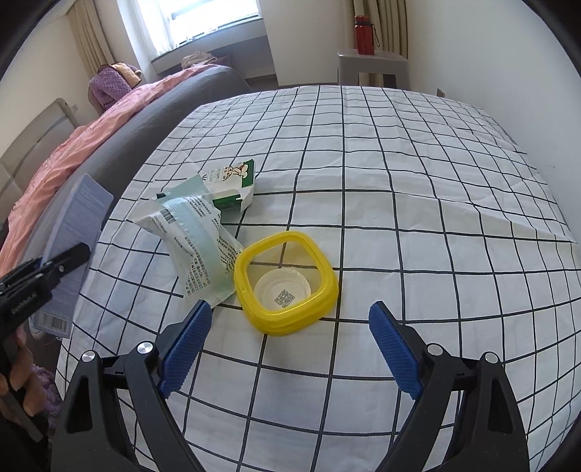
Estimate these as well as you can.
How much farther pixel <270, 100> is than pixel <322, 366> from the camera: 26.8 centimeters.
In camera coordinates, pixel <450, 150> has a depth of 22.5 centimeters.
From the viewpoint of this photo, pixel <255, 78> is 193.5 centimeters away.
Of pixel <319, 165> and pixel <280, 291>, the camera is closer to pixel <280, 291>.
The real-world distance between pixel <319, 165> and pixel <408, 203> is approximately 10.4 centimeters.
